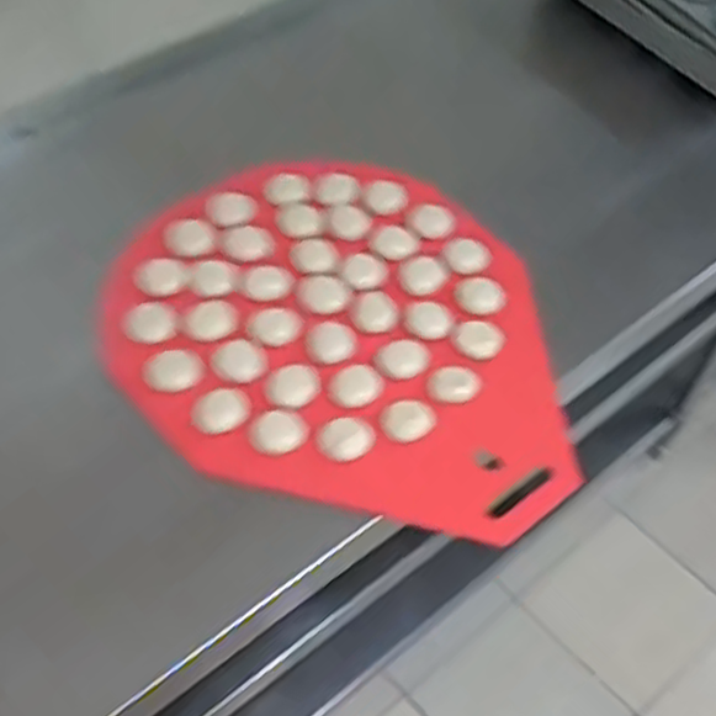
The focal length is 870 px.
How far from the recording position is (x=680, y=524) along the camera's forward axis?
1.641 m

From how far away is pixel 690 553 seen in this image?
162.6cm

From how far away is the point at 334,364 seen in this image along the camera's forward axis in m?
0.792

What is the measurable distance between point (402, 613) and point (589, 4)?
85.7 centimetres

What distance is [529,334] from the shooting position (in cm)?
84.0

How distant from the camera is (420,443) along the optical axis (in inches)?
29.77

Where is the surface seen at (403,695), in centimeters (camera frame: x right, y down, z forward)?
(7.8, 57.3, 138.8)

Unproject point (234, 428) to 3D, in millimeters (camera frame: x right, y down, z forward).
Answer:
(-105, 66, 765)

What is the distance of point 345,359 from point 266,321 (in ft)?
0.276

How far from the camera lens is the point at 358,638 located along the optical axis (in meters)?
1.258

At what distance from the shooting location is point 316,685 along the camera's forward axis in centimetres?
124.7

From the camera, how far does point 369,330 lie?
848mm

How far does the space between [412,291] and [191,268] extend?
0.214m

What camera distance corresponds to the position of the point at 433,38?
128.8cm

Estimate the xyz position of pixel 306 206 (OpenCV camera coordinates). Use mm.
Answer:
(-48, -144, 915)
